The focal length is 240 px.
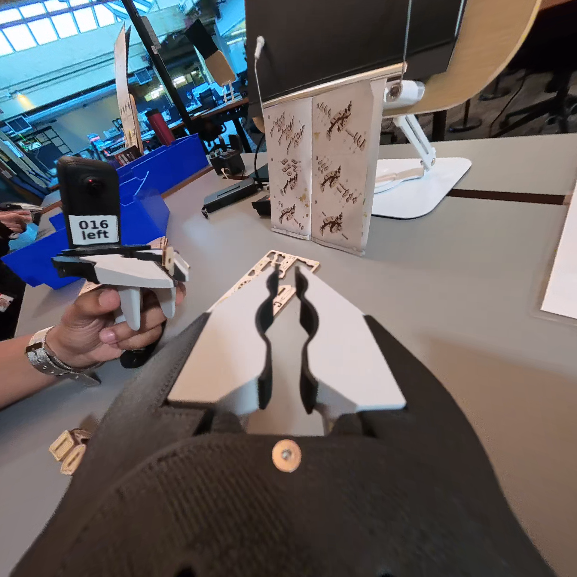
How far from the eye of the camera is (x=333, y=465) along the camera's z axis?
0.049 metres

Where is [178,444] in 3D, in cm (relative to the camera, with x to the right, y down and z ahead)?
(-2.4, 3.3, 5.2)

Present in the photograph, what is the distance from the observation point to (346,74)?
0.817 ft

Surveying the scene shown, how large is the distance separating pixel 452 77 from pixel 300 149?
0.524 ft

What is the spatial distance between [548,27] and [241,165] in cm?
154.1

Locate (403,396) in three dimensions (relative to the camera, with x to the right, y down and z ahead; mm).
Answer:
(31, 29, 65)

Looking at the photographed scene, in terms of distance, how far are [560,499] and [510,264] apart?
17.3 centimetres

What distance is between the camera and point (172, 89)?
4.554 ft

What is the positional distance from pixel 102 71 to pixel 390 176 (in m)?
7.086

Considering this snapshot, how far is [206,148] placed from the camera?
3.158 metres

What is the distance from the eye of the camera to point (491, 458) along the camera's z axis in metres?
0.135

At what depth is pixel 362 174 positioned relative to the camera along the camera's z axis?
9.59 inches

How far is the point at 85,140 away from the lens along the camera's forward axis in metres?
4.846

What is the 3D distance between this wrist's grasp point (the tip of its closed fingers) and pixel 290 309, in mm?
120

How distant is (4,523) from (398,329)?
1.206 feet

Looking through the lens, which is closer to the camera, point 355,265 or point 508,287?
point 508,287

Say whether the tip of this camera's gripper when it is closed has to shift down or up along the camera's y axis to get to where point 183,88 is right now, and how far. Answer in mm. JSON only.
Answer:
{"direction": "up", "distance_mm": 3771}

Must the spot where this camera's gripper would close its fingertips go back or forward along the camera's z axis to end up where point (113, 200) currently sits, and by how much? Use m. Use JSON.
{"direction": "forward", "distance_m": 0.093}

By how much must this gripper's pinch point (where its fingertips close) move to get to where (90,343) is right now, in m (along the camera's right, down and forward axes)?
(-0.195, 0.068, 0.085)

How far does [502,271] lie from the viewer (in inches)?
8.45

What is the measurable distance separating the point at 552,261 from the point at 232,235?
0.409 meters

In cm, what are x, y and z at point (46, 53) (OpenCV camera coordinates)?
(-429.6, -417.3, 430.2)

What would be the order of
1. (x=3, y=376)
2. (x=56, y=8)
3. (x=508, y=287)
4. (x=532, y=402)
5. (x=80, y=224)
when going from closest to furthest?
1. (x=532, y=402)
2. (x=508, y=287)
3. (x=80, y=224)
4. (x=3, y=376)
5. (x=56, y=8)

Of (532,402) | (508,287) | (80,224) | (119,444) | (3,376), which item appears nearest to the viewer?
(119,444)

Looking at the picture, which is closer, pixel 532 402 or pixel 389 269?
pixel 532 402

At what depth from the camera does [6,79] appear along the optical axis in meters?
4.165
